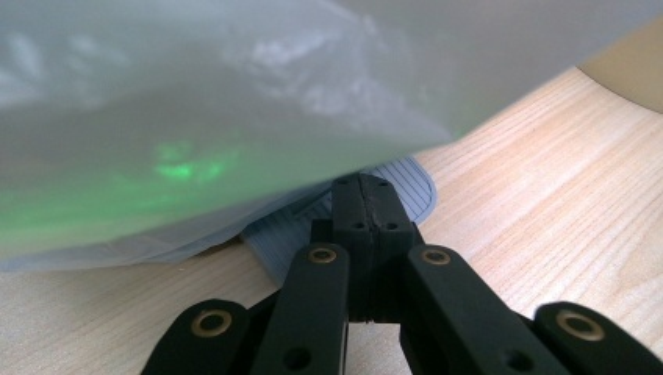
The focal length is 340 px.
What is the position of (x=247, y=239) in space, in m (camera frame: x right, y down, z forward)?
(-0.025, 0.016, 0.103)

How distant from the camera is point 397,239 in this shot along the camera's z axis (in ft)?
0.252

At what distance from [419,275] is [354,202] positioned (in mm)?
31

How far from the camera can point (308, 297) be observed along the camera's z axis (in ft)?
0.192

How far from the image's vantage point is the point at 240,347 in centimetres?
5.3

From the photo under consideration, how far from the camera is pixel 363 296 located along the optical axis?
0.081 m

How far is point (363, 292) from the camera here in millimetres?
81

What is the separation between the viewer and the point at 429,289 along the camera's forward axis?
0.061 meters

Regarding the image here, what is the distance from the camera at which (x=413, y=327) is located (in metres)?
0.071

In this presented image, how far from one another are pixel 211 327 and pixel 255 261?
0.142ft

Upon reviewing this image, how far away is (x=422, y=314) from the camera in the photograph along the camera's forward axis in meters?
0.063

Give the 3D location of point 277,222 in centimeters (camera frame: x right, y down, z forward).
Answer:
(-1.7, 1.1, 10.9)

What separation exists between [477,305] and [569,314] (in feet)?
0.054

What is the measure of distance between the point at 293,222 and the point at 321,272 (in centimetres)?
4.4
